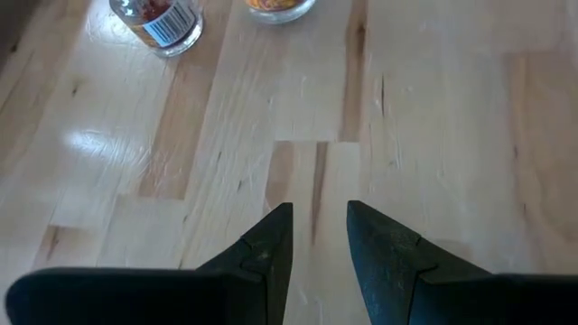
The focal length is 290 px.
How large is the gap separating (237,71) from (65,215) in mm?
130

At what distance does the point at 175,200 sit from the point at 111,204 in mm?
41

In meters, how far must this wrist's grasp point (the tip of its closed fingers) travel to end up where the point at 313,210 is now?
0.02

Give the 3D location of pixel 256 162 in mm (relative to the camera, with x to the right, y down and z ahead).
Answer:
(-18, -1, 148)

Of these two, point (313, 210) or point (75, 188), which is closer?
point (313, 210)

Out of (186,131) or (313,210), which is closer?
(313,210)

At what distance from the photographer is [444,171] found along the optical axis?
4.89 inches

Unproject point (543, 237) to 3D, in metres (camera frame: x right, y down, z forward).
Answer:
(0.094, 0.027, 0.107)

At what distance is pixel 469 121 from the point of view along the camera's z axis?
12.9cm

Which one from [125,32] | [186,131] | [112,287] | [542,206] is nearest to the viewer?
[112,287]

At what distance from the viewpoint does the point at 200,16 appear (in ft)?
0.63

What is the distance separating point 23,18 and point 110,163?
0.20 meters

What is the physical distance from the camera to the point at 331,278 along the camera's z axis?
0.12m

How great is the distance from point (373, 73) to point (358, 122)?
29mm

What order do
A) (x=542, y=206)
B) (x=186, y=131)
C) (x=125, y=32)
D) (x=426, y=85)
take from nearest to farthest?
(x=542, y=206)
(x=426, y=85)
(x=186, y=131)
(x=125, y=32)

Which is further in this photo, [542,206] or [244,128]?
[244,128]

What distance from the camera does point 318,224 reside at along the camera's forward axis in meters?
0.13

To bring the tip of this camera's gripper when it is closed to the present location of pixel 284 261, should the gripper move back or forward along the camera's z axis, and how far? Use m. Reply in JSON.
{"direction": "back", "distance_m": 0.030}

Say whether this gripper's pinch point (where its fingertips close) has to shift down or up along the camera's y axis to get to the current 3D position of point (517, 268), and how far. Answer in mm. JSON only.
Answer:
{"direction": "down", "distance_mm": 19}

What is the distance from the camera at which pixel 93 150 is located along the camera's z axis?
18.0 centimetres

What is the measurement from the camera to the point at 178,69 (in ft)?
0.61

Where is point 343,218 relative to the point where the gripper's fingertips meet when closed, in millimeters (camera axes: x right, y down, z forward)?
(13, 4, 19)

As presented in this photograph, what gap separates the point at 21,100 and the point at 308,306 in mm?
253

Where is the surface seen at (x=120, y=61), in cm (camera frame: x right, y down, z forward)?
(-12.0, -7.2, 20.3)

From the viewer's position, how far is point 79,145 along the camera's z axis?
0.18 metres

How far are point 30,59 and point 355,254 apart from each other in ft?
0.95

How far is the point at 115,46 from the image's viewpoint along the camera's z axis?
0.21 meters
